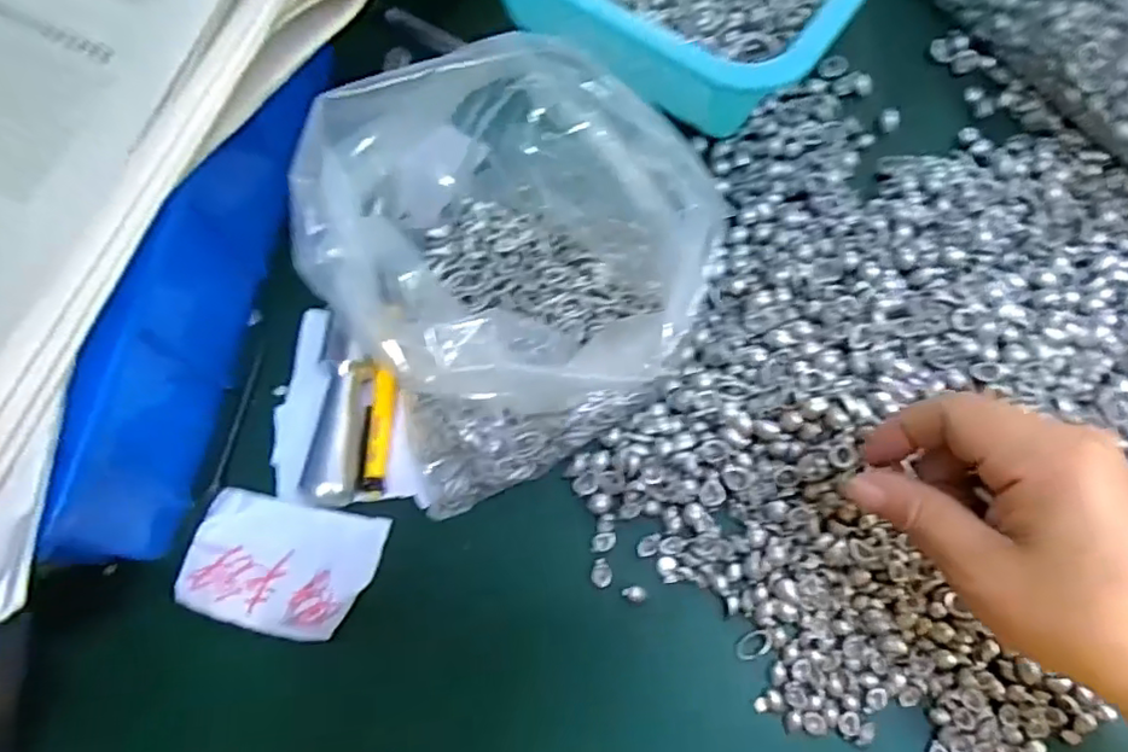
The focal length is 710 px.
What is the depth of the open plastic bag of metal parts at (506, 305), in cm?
29.3
